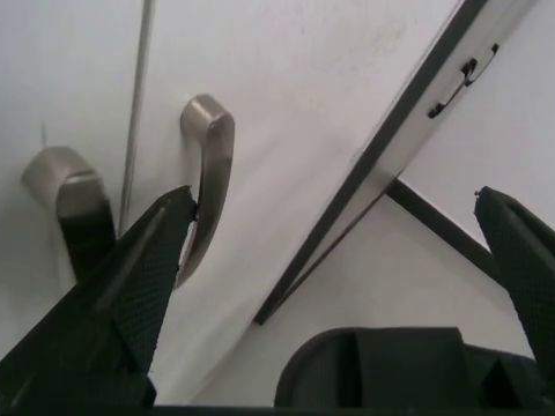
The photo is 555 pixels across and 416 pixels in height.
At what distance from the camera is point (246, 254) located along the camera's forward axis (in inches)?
14.04

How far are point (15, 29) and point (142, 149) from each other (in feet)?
0.208

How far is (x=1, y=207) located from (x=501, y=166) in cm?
110.1

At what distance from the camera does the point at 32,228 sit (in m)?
0.130

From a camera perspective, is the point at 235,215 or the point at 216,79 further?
the point at 235,215

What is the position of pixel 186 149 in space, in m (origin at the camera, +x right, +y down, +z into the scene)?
(-0.043, -0.028, 0.181)

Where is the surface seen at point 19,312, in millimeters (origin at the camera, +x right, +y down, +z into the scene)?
(-97, 39, 145)

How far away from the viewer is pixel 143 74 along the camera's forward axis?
136mm

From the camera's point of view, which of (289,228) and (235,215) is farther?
(289,228)

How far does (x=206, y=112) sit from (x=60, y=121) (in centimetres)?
5.6

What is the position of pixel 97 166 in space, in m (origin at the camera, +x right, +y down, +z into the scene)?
(-0.065, -0.015, 0.140)

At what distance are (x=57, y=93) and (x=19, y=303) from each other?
81mm

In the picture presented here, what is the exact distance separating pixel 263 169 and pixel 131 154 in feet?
0.429

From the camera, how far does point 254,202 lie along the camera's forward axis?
299 mm

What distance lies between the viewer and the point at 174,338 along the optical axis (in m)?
0.315

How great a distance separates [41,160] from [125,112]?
1.30 inches

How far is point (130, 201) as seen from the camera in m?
0.166

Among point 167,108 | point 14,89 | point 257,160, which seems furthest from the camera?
point 257,160

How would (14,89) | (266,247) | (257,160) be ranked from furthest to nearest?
1. (266,247)
2. (257,160)
3. (14,89)

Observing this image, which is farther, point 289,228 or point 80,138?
point 289,228

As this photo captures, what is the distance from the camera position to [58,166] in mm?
119

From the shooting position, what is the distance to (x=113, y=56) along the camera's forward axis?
0.123 m

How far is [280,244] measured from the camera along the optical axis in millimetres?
439
